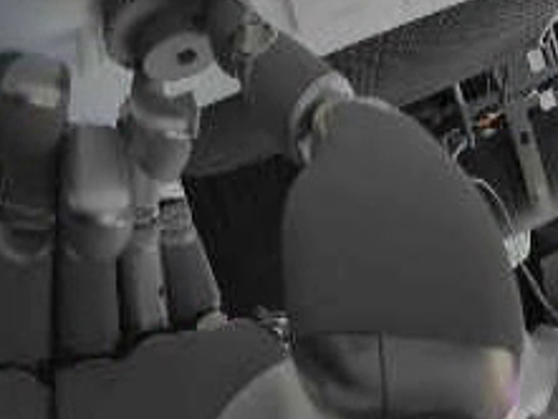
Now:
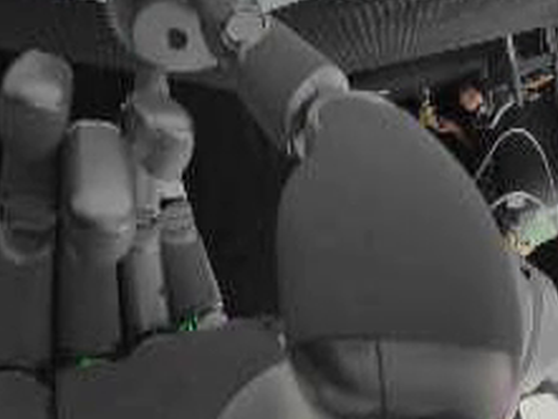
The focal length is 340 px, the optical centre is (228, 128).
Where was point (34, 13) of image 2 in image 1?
out of view
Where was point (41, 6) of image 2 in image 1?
out of view
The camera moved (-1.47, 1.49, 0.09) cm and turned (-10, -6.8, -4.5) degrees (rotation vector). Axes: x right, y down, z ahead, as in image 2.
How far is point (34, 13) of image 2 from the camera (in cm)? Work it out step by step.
Match in image 1: out of view, so can't triangulate
Depth ≈ 20.1 cm
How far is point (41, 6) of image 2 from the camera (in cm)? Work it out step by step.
Match in image 1: out of view, so can't triangulate
Depth ≈ 19.5 cm
